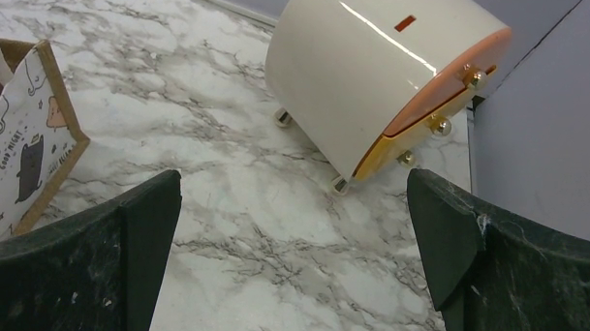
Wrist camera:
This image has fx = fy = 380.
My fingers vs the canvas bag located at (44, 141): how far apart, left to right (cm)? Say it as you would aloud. left by twenty-five centimetres
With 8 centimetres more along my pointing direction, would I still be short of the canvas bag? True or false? true
